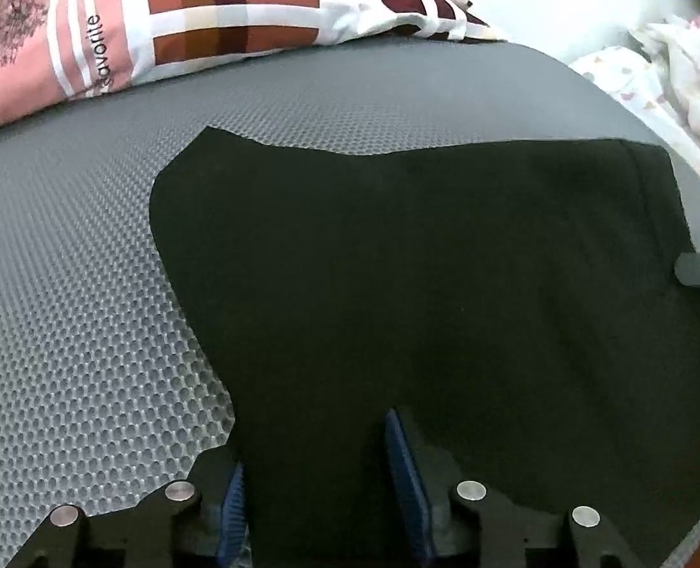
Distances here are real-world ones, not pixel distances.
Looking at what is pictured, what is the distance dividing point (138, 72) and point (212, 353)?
30.5 cm

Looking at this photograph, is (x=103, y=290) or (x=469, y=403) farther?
(x=103, y=290)

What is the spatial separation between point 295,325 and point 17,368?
13.2 centimetres

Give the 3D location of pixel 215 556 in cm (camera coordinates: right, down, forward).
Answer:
(-2.5, 5.1, 5.9)

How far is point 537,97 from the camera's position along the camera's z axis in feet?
1.195

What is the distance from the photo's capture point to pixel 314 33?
346mm

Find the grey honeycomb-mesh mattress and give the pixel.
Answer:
(1, 328)

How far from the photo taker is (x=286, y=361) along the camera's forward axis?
0.410 ft

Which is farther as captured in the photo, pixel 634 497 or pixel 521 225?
pixel 521 225

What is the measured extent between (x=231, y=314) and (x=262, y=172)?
0.071 meters

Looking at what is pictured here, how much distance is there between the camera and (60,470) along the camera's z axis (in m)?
0.108

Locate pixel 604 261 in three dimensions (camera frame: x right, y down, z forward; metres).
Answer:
(0.125, -0.013, 0.166)

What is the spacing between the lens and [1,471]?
10.0 centimetres

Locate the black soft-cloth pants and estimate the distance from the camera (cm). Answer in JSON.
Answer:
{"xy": [418, 290], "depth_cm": 14.6}

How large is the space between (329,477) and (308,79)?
315 millimetres

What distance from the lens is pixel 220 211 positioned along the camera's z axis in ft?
0.518

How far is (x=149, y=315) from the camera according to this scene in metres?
0.154

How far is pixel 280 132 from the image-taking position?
0.825ft

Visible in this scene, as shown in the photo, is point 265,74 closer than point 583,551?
No
